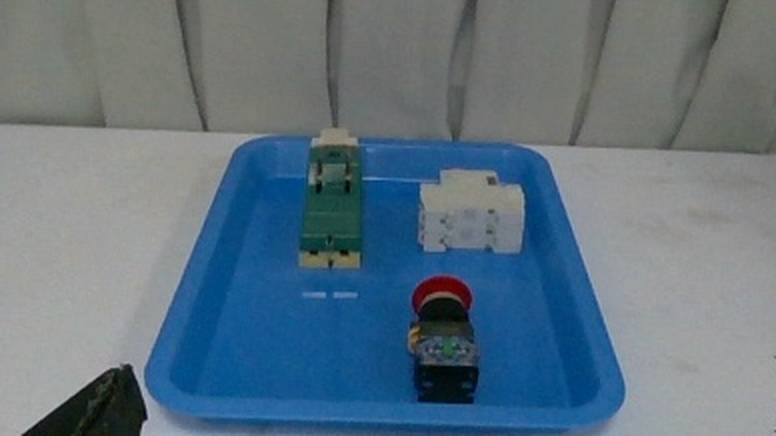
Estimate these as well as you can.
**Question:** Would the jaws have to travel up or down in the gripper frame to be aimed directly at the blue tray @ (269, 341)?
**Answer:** Down.

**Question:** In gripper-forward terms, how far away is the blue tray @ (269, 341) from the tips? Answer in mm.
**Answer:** Approx. 316 millimeters.

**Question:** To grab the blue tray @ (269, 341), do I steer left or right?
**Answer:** Left.

